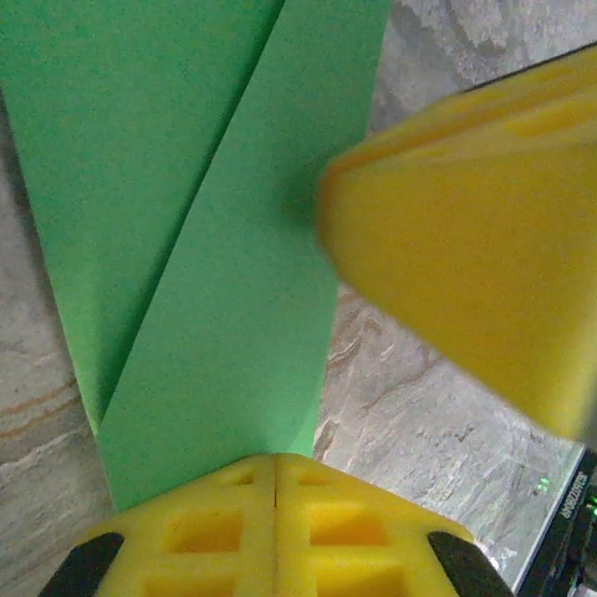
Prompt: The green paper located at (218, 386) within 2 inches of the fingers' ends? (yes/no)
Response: Yes.

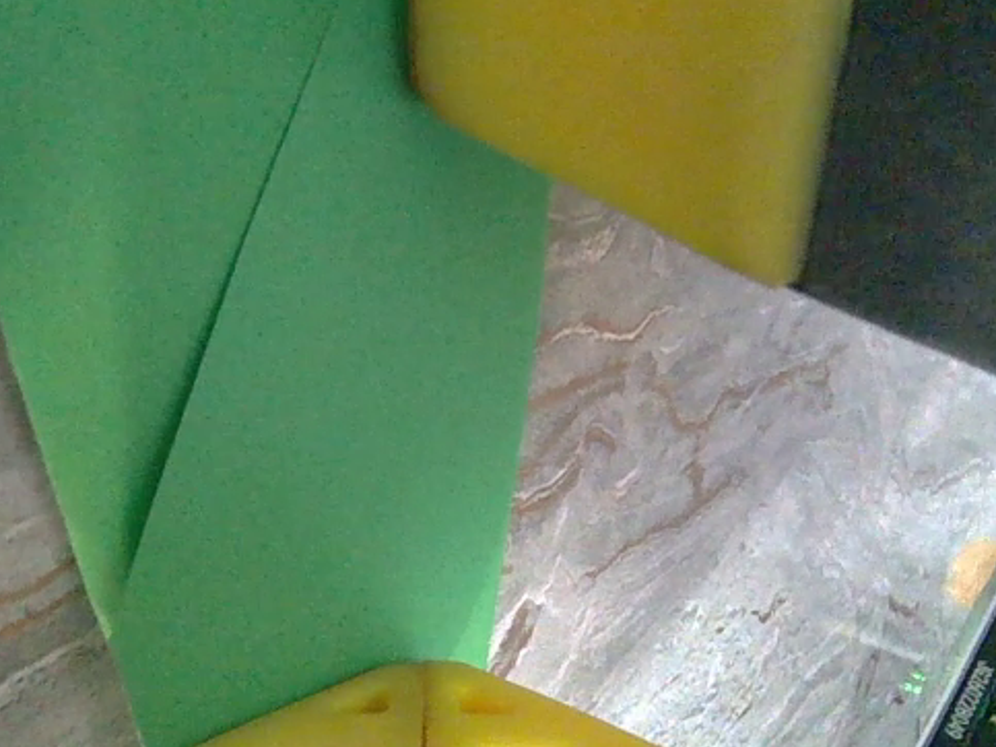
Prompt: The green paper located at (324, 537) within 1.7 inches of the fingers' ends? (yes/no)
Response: Yes.

